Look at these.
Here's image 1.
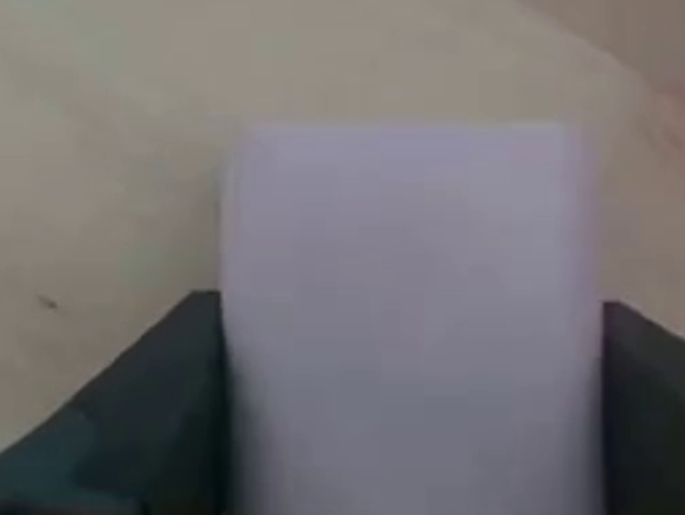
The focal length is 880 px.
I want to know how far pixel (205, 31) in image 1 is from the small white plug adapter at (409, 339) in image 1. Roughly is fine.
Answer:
5 cm
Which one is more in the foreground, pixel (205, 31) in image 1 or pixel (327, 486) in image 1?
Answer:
pixel (327, 486) in image 1
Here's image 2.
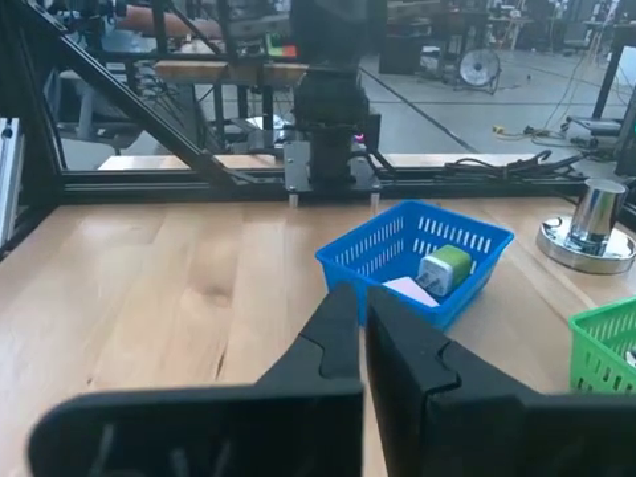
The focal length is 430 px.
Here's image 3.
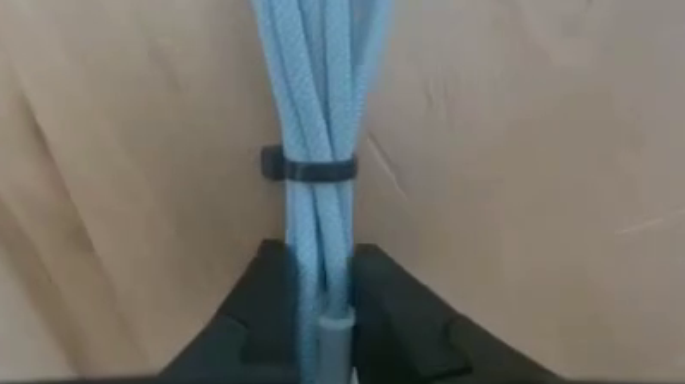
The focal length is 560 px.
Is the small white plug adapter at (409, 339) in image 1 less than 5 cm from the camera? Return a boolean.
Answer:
false
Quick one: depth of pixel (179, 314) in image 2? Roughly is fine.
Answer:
37 cm
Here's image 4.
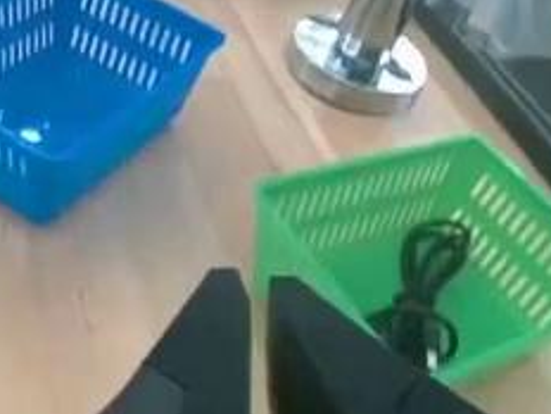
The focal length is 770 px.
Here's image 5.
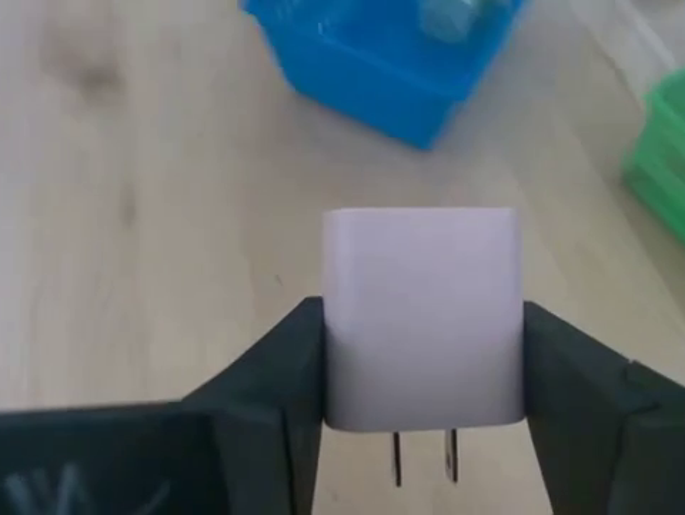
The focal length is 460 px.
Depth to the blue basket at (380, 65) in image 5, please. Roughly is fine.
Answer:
20 cm
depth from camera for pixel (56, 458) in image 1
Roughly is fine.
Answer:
7 cm
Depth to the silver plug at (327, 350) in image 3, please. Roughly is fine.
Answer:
9 cm
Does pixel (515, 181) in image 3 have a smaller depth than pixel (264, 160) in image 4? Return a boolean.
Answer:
true
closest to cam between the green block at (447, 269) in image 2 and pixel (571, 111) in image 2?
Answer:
the green block at (447, 269) in image 2
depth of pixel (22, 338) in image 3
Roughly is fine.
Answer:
11 cm
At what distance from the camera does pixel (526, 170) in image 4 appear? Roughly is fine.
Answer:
52 cm
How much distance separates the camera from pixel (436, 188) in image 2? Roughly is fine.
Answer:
59 cm
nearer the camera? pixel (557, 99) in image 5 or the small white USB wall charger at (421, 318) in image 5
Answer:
the small white USB wall charger at (421, 318) in image 5
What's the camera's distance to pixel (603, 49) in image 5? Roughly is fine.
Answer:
28 cm
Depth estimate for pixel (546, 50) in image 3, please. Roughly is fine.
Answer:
11 cm
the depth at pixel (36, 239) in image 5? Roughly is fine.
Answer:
23 cm
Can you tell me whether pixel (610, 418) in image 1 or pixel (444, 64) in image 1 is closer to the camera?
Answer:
pixel (610, 418) in image 1
